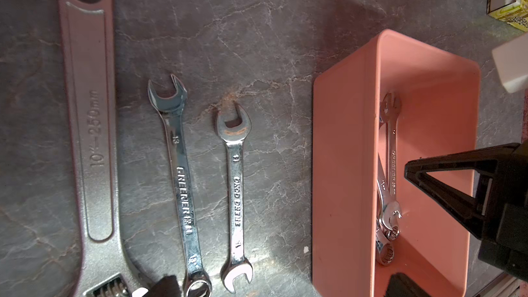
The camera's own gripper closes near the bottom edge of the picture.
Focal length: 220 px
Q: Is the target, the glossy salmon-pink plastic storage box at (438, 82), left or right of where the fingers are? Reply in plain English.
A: right
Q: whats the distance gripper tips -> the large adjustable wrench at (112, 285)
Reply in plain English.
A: I'd put it at 12.7 centimeters.
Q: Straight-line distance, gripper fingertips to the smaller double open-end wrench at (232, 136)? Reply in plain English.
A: Approximately 11.7 centimeters.
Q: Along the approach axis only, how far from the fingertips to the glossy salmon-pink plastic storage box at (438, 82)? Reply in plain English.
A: The glossy salmon-pink plastic storage box at (438, 82): 19.0 centimeters.
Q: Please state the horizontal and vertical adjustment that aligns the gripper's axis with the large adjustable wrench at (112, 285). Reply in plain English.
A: The alignment correction needed for the large adjustable wrench at (112, 285) in the end effector's frame is 11.4 centimeters to the left and 4.6 centimeters down.
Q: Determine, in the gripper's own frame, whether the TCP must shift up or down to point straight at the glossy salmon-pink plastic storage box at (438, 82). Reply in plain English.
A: In the end effector's frame, the vertical direction toward the glossy salmon-pink plastic storage box at (438, 82) is up.
